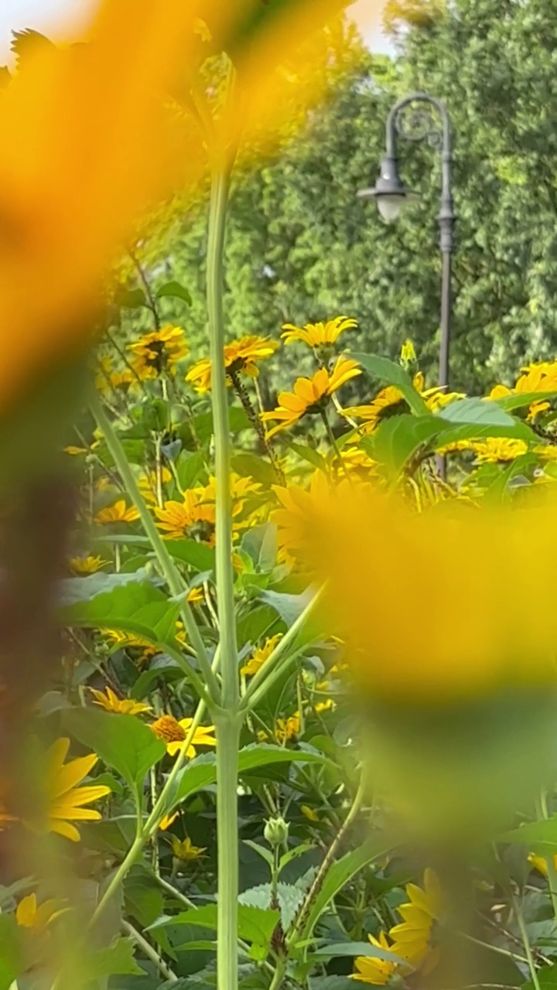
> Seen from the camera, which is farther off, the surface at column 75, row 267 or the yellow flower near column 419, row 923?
The yellow flower near column 419, row 923.
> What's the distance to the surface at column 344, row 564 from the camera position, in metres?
0.726 m.
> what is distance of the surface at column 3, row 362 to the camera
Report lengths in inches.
30.5 in.
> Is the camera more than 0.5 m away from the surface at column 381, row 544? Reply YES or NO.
YES.
